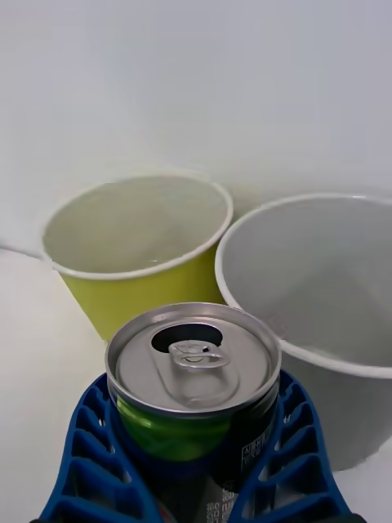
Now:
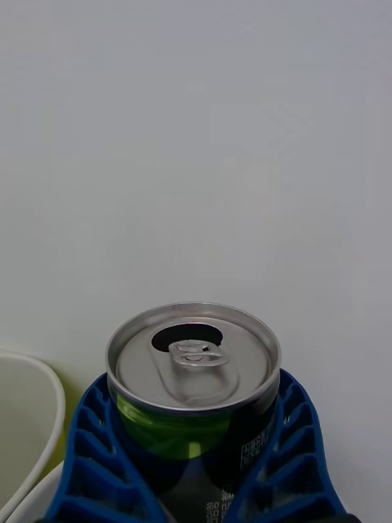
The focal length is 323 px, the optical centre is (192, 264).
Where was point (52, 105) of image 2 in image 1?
out of view
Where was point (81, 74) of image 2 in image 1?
out of view
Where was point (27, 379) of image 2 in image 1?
[183, 191]
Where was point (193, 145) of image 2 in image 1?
out of view
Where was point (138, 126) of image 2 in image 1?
out of view
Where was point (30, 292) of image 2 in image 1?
[197, 109]
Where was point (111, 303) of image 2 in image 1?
[270, 108]
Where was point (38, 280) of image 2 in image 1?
[206, 96]
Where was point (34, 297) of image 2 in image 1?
[200, 114]
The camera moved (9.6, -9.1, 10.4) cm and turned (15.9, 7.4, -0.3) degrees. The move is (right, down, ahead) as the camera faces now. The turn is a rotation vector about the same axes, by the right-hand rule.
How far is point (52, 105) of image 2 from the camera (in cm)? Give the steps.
Same point in image 1: out of view, so can't triangulate
Depth ≈ 21.2 cm
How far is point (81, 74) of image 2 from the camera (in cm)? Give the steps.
Same point in image 1: out of view, so can't triangulate
Depth ≈ 20.4 cm
